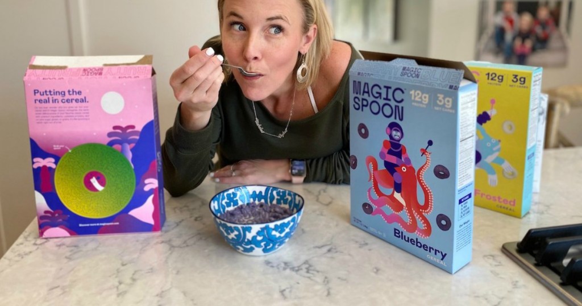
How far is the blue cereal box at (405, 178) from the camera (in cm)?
78.9
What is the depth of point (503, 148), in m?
0.95
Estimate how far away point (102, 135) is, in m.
0.89
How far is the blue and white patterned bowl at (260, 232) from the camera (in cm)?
81.8
